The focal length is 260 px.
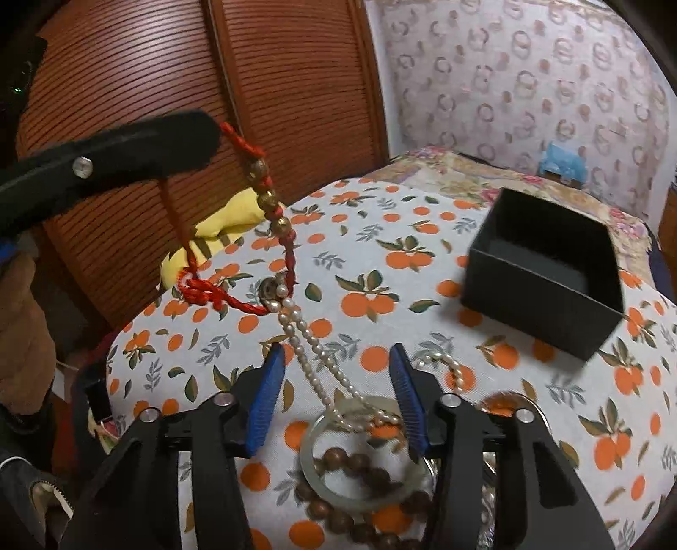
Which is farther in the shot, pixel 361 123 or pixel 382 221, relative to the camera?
pixel 361 123

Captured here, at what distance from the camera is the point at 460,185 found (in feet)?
3.29

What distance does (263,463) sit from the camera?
13.4 centimetres

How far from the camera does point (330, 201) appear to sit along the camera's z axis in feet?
1.23

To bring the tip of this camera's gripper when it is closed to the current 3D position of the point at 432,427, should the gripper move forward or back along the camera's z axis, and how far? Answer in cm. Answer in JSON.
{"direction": "back", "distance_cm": 6.3}

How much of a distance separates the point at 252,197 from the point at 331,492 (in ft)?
2.09

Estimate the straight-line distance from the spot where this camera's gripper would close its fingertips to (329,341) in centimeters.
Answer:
6.9

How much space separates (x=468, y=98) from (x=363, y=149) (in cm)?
114.7

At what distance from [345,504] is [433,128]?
2.31 meters

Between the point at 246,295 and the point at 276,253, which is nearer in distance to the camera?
the point at 246,295

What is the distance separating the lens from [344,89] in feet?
3.00

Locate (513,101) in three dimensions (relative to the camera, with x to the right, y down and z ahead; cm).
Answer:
(124.1, -129.5, 116.1)

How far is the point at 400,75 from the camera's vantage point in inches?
62.19

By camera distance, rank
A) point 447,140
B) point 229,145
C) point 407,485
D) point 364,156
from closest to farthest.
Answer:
point 407,485
point 229,145
point 364,156
point 447,140

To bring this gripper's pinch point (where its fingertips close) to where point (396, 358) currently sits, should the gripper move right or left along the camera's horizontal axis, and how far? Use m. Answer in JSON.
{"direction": "right", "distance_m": 0.024}

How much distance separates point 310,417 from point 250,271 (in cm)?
18.6

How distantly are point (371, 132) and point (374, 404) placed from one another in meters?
1.32

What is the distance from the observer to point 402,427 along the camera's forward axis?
0.456 ft

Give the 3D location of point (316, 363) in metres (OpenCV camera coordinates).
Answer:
(-0.015, 0.057, 0.185)

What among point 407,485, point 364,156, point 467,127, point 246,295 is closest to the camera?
point 407,485

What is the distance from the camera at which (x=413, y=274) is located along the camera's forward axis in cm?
23.2

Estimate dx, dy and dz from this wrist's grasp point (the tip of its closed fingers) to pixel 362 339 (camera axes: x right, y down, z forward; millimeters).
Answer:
(18, 4, 63)

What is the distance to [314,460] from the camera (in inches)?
4.96

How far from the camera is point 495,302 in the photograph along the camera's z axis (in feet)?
0.55

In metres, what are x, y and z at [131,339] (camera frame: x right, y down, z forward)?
(-0.251, 0.066, 0.241)

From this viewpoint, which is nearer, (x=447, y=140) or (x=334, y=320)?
(x=334, y=320)

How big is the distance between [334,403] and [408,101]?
232.7cm
